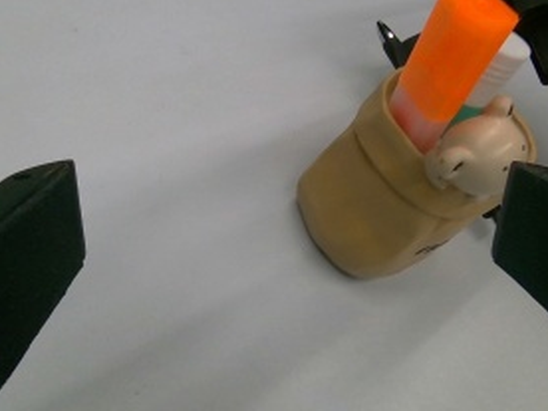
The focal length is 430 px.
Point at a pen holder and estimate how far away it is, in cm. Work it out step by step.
Pixel: (382, 217)
Edge pixels: (338, 137), (434, 249)
Size in pixels = √((434 − 338)² + (249 − 137)²) = 148 px
Physical size ≈ 6.3 cm
Depth = focal length × physical size / size in pixels = 430 × 6.3 / 148 = 18.3 cm
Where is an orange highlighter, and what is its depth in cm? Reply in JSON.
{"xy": [471, 20], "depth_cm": 12.2}
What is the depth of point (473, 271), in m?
0.234
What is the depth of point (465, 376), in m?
0.197
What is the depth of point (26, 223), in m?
0.072
